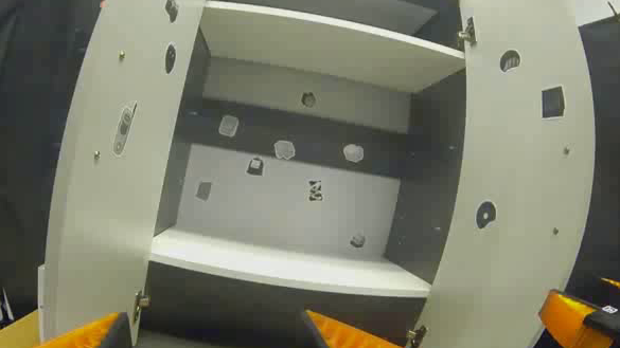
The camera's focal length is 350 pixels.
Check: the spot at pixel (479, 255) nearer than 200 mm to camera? Nope
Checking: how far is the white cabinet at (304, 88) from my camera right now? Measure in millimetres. 768 mm
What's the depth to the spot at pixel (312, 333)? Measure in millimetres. 129 mm
